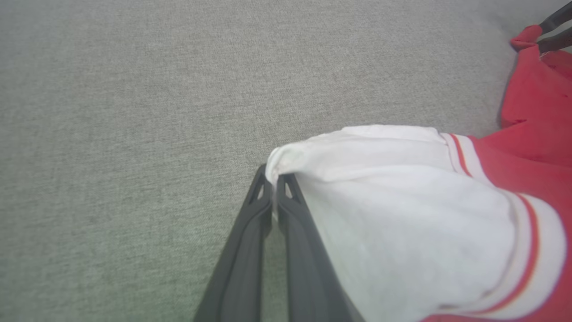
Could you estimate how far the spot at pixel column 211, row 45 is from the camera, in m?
0.177 m
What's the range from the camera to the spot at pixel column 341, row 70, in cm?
17.4 cm
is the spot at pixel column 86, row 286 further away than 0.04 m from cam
Yep
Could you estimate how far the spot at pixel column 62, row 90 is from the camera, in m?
0.144 m
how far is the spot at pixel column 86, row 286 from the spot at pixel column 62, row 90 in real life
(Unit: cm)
13.2 cm
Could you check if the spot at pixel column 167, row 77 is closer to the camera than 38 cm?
Yep
